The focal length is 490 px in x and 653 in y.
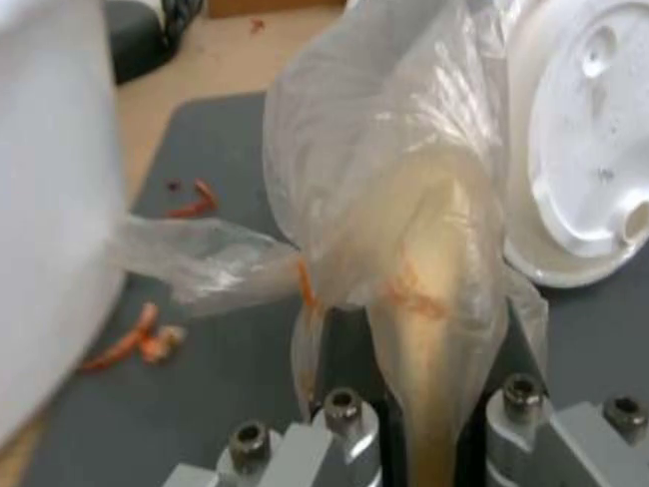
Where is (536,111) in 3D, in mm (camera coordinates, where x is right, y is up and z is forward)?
(61, 29, 134)

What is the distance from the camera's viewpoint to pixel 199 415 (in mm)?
155

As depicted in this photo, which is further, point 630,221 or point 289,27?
point 289,27

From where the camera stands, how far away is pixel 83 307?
173 mm

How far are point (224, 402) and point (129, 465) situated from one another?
0.097ft

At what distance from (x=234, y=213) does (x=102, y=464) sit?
106 millimetres

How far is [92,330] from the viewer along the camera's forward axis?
0.180 m

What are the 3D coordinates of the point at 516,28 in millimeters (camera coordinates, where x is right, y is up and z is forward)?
(56, 47, 135)

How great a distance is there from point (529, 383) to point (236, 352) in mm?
106

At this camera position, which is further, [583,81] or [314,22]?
[314,22]

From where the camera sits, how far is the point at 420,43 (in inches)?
5.08

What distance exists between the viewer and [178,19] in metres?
0.453

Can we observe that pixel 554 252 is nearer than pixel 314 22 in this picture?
Yes

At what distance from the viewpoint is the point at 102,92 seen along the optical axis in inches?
6.75

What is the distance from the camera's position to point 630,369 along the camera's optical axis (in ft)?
0.475

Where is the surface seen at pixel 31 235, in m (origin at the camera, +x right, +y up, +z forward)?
(-0.082, 0.002, 0.144)

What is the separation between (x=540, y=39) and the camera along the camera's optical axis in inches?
5.26

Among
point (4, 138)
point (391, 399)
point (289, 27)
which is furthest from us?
point (289, 27)

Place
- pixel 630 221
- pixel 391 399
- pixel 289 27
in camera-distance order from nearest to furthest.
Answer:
1. pixel 391 399
2. pixel 630 221
3. pixel 289 27

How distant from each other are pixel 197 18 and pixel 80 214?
38.7 cm

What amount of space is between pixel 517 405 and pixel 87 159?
0.141 m

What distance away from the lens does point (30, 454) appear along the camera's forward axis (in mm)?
153

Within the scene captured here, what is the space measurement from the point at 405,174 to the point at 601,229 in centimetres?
8.1
